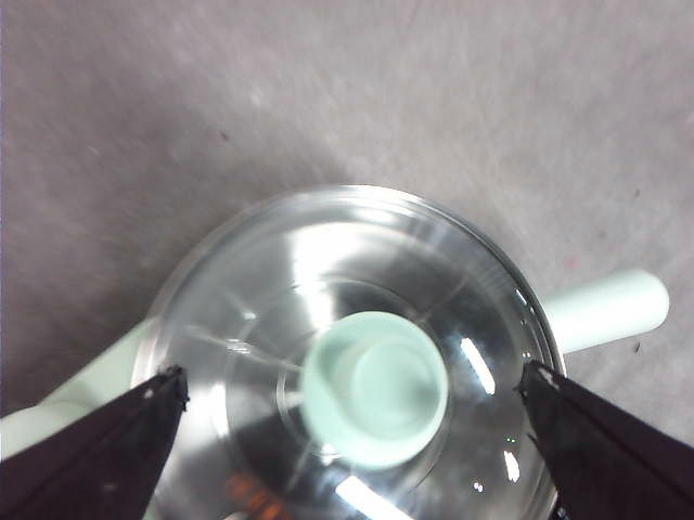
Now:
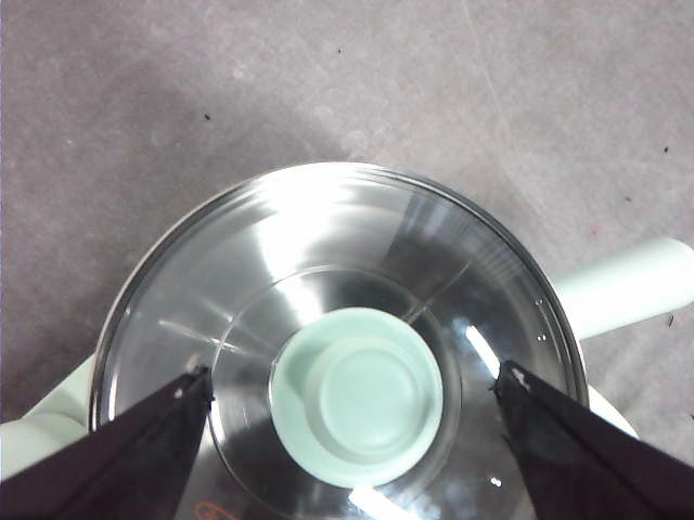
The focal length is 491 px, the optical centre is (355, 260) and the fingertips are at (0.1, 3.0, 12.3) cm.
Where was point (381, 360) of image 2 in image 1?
[404, 354]
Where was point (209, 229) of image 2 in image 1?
[246, 238]
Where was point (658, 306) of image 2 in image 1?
[629, 327]
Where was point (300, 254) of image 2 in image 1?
[316, 265]
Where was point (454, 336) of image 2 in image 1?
[449, 345]
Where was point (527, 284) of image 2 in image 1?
[518, 302]
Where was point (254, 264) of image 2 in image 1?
[278, 272]
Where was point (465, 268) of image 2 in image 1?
[462, 284]
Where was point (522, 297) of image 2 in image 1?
[512, 313]
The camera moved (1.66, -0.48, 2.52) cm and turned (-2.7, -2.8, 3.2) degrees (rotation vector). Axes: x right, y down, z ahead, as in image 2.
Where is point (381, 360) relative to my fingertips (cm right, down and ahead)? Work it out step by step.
Match in image 1: (404, 354)
Lens distortion: small
Corrected for the turn = (404, 354) rotated by (2.7, 2.8, -3.2) degrees = (432, 327)
Parallax in x = 432 - 381 = 51 px
Pixels from centre = 432 - 355 = 77 px
Depth = (focal length · move right - pixels from centre · move ahead) / parallax = (491 · 1.66 - 77 · 2.52) / 51 = (815.06 - 194.04) / 51 = 621.02 / 51 = 12.2 cm
Right of the camera = (x - centre x) · depth / focal length = (381 - 355) · 12.2 / 491 = 0.6 cm
Down from the camera = (y - centre y) · depth / focal length = (360 - 260) · 12.2 / 491 = 2.5 cm
From the fingertips = (right, down, depth) - fingertips = (0.6, 2.5, 12.2) - (0.1, 3.0, 12.3) = (0.5, -0.5, -0.1) cm
If I closed now, would that point be between the fingertips? yes
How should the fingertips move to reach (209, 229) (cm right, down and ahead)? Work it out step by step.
Match in image 1: (246, 238)
Lens distortion: small
Corrected for the turn = (246, 238) rotated by (2.7, 2.8, -3.2) degrees = (269, 221)
Parallax in x = 269 - 209 = 60 px
Pixels from centre = 269 - 355 = -86 px
Depth = (focal length · move right - pixels from centre · move ahead) / parallax = (491 · 1.66 - (-86) · 2.52) / 60 = (815.06 - (-216.72)) / 60 = 1031.78 / 60 = 17.2 cm
Right of the camera = (x - centre x) · depth / focal length = (209 - 355) · 17.2 / 491 = -5.1 cm
Down from the camera = (y - centre y) · depth / focal length = (229 - 260) · 17.2 / 491 = -1.1 cm
From the fingertips = (right, down, depth) - fingertips = (-5.1, -1.1, 17.2) - (0.1, 3.0, 12.3) = (-5.2, -4.1, 4.9) cm
If I closed now, would that point be between the fingertips? no
